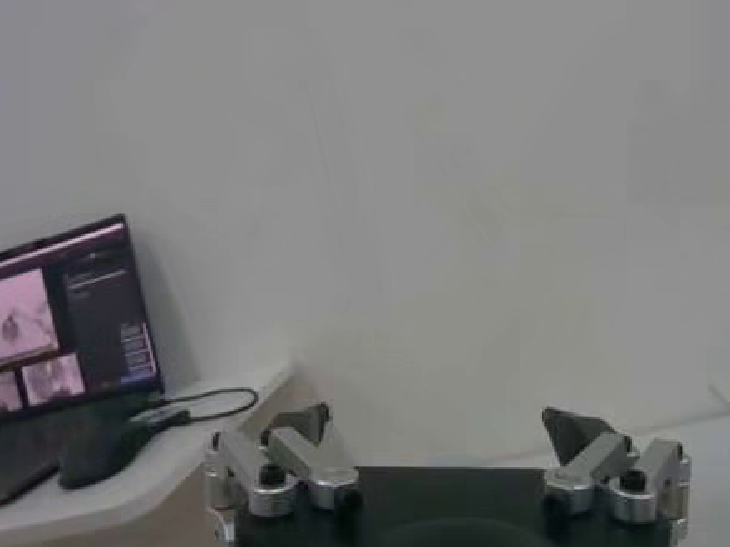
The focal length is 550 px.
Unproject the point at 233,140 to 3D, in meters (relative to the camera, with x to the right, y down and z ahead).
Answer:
(-0.172, -0.175, 0.745)

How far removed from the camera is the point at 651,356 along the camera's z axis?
0.65m

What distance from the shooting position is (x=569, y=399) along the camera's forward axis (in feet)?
2.24

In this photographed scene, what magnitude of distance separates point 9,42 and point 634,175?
2.806ft

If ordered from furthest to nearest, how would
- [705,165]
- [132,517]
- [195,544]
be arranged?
[195,544], [705,165], [132,517]

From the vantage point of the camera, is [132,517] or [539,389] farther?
[539,389]

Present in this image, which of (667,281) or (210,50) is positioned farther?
(210,50)

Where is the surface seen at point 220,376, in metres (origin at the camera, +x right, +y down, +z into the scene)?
(-0.203, 0.146, 0.796)

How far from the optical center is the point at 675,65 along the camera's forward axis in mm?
603

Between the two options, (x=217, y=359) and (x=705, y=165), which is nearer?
(x=705, y=165)

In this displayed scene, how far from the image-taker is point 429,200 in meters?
0.69

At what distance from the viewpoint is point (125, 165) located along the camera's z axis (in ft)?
2.58

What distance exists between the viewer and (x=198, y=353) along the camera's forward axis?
0.80 m

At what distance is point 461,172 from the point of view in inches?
26.75

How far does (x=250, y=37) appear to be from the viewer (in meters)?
0.72

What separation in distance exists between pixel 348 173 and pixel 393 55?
155 mm

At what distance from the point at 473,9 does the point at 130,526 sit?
89.3 cm

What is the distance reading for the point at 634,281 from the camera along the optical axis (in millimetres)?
647

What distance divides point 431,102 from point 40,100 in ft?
1.80

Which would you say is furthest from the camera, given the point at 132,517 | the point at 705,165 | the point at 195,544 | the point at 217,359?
the point at 195,544

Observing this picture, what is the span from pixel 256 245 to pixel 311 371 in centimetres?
18.8

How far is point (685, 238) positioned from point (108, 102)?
774 millimetres

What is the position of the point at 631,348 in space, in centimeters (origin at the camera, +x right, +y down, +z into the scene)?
(33.5, 9.4, 65.7)
